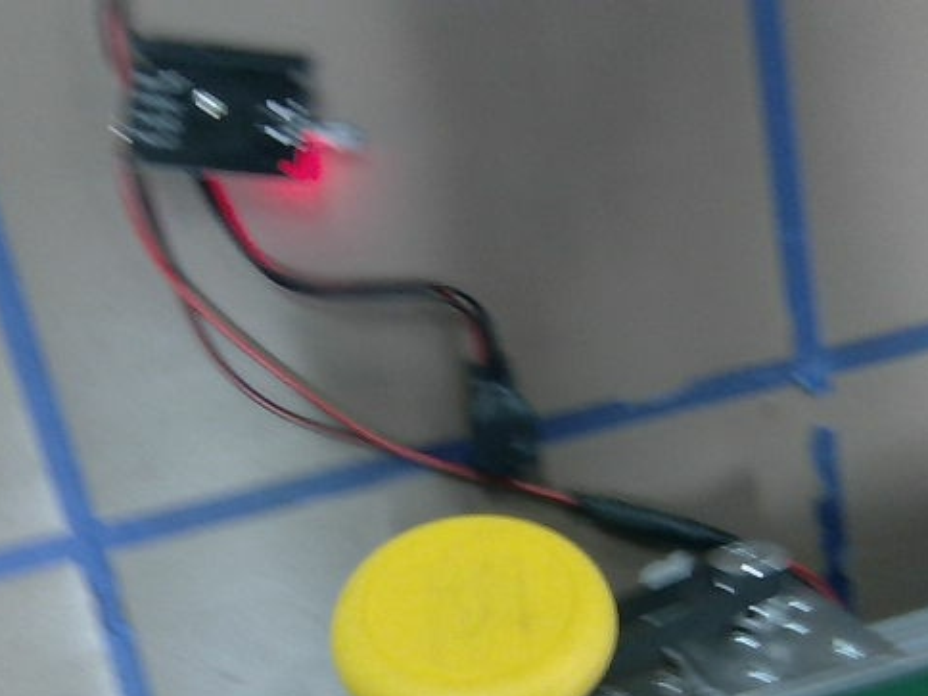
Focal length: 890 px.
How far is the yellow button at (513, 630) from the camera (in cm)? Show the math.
Actual span ≈ 4.3 cm
Edge pixels: (332, 630), (616, 630)
Span in the image = 616 - 332 = 284 px
Depth = focal length × actual span / span in the image = 890 × 4.3 / 284 = 13.5 cm
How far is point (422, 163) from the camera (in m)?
0.270
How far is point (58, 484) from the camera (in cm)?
28.0
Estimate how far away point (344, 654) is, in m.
0.133
